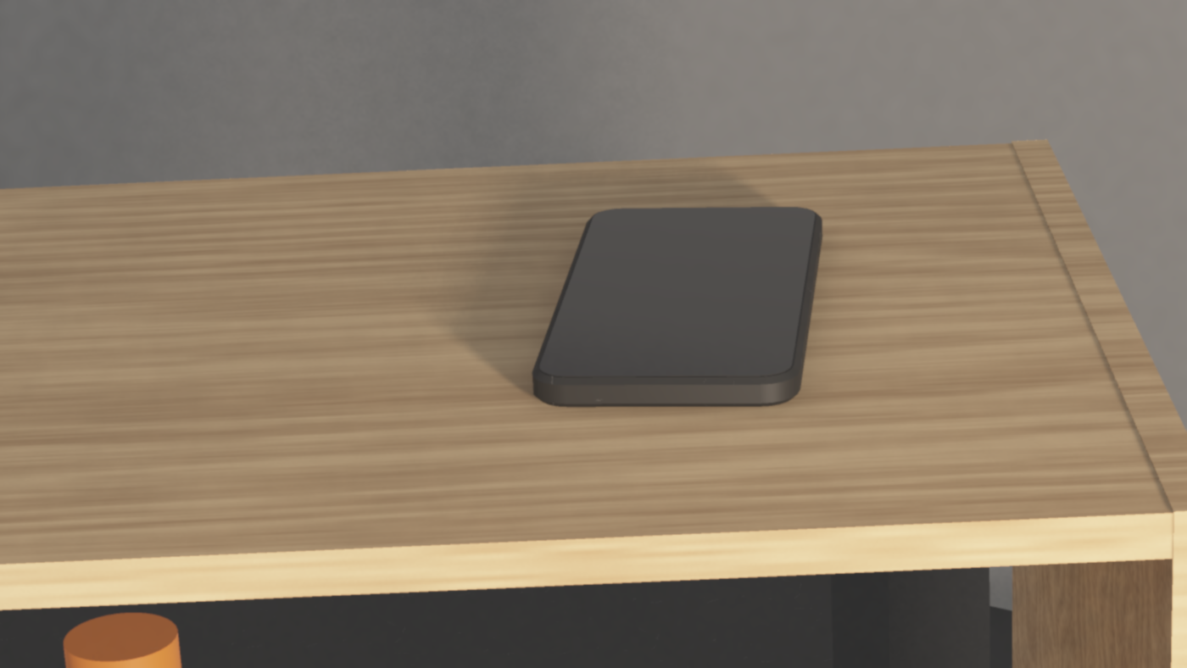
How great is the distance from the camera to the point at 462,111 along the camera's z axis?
4008 millimetres

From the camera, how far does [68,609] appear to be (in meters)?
3.912

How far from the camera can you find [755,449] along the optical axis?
784 millimetres

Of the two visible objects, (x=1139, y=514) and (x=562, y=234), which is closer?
(x=1139, y=514)

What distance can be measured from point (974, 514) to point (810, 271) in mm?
156

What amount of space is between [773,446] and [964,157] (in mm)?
241

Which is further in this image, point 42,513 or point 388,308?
point 388,308

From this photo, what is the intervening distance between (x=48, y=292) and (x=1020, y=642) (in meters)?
0.339

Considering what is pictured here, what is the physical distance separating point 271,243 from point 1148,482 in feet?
1.002

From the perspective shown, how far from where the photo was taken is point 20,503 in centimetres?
77.3

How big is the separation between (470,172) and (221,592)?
0.293 metres

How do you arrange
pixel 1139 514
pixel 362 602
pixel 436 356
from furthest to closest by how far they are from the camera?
pixel 362 602, pixel 436 356, pixel 1139 514

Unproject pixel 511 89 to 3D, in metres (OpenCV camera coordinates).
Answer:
(-0.100, -0.299, 3.955)

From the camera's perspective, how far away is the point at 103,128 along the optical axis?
171.61 inches

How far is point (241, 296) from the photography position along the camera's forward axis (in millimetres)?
908

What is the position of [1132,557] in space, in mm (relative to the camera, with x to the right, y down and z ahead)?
(123, 51, 740)

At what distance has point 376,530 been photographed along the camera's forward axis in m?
0.748

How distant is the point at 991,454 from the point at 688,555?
84 millimetres

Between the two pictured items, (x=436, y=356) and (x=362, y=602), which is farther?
(x=362, y=602)

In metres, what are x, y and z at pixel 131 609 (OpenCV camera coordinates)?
(-0.557, 0.333, 3.904)

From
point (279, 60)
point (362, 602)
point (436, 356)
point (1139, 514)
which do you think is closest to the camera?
point (1139, 514)

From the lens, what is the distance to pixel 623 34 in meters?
3.837

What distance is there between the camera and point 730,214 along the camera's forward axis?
0.931m
